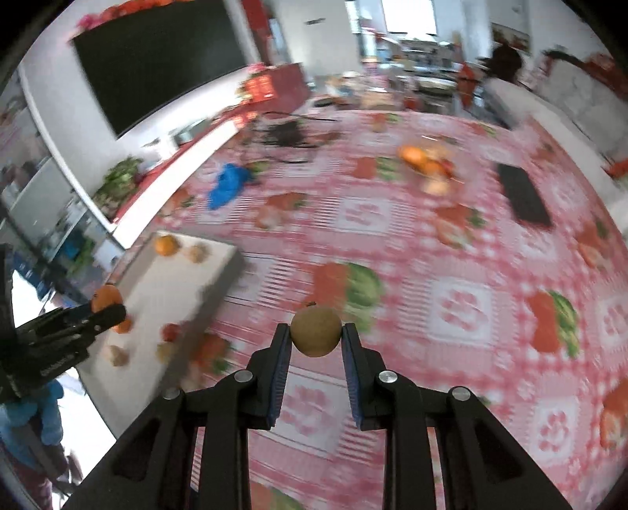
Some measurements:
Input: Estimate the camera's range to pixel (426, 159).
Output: 11.9 inches
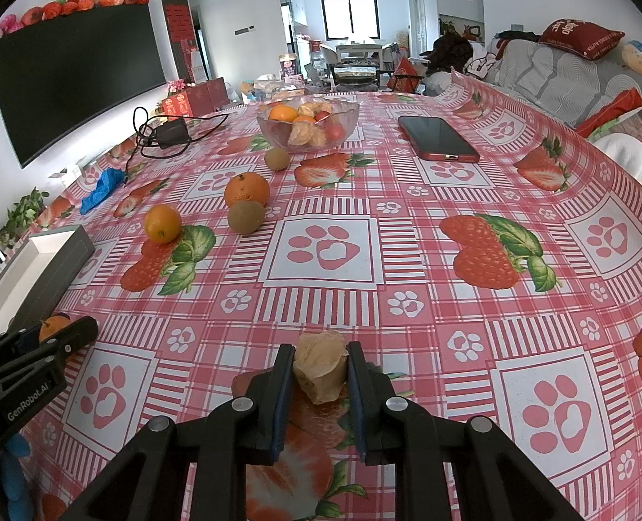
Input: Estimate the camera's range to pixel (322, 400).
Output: 4.2 inches
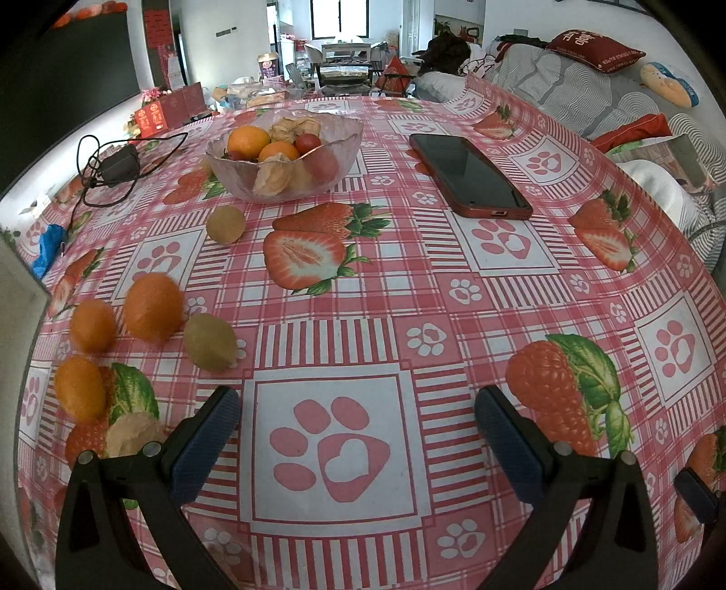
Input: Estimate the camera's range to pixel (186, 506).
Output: 3.2 inches
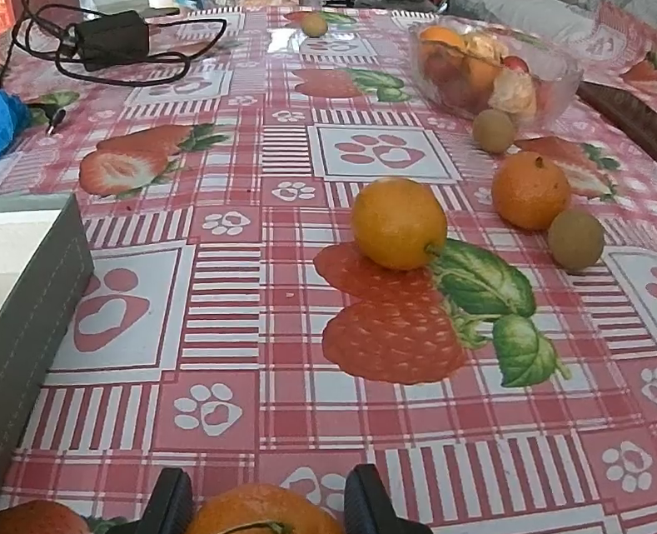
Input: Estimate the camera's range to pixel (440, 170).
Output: 10.3 inches
